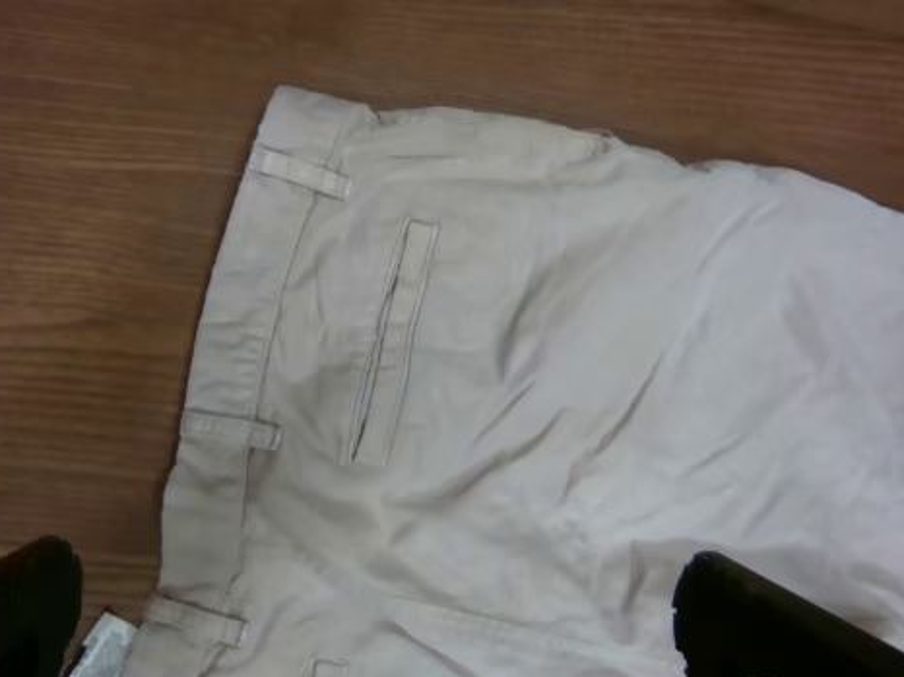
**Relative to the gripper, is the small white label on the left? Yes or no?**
Yes

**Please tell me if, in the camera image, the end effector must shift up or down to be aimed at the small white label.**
down

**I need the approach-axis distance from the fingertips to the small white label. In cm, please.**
15.7

